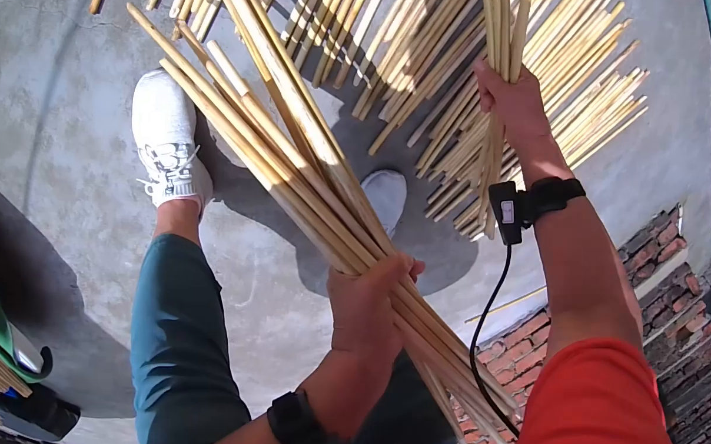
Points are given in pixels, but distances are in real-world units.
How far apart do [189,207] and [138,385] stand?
0.253 meters

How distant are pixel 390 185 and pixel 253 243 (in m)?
0.313

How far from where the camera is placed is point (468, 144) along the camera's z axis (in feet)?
2.095

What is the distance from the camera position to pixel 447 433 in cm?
41.0

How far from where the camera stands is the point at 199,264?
1.406ft

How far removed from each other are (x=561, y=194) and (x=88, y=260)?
866mm

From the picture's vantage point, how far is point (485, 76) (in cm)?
37.4

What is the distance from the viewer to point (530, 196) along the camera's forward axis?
353 millimetres

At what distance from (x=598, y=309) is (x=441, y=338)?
0.501 feet

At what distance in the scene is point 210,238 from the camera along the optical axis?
27.02 inches

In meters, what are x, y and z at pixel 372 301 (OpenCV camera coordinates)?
(0.013, 0.062, 0.279)

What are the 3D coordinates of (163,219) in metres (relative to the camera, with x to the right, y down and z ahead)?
(-0.257, 0.000, 0.439)

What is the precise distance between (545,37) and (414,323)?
19.86 inches

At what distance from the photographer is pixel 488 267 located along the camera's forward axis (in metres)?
1.048

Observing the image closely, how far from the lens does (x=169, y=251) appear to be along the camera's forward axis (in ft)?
1.316

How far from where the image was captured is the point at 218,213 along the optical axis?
2.117 feet

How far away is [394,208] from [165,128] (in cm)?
41.1

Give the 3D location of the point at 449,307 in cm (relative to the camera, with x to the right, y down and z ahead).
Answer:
(31.0, 28.5, 115.4)
